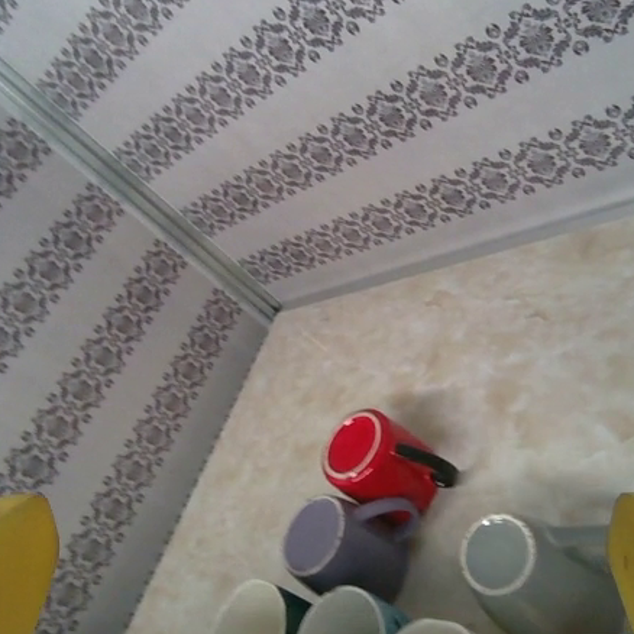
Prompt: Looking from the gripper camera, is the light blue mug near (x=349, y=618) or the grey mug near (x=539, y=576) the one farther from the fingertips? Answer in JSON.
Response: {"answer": "light blue mug"}

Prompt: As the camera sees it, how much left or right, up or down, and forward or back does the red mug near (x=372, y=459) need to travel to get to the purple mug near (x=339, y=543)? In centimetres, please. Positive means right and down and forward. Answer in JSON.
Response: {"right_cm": -3.0, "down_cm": 6.0, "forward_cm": -3.6}

